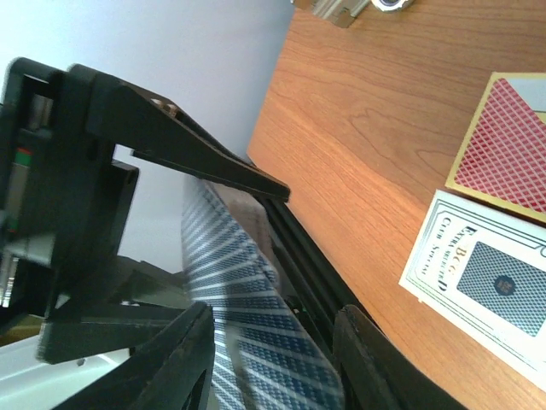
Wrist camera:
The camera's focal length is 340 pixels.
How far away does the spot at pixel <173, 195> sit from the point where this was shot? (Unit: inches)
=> Approximately 21.3 in.
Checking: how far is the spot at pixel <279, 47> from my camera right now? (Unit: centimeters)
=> The depth is 48.3 cm.
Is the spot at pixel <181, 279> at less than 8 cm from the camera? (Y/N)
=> N
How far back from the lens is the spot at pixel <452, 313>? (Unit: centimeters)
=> Its depth is about 17.9 cm.
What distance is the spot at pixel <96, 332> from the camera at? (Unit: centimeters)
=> Looks like 12.7 cm.
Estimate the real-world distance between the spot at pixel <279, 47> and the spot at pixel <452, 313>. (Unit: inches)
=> Straight line: 16.8 in.
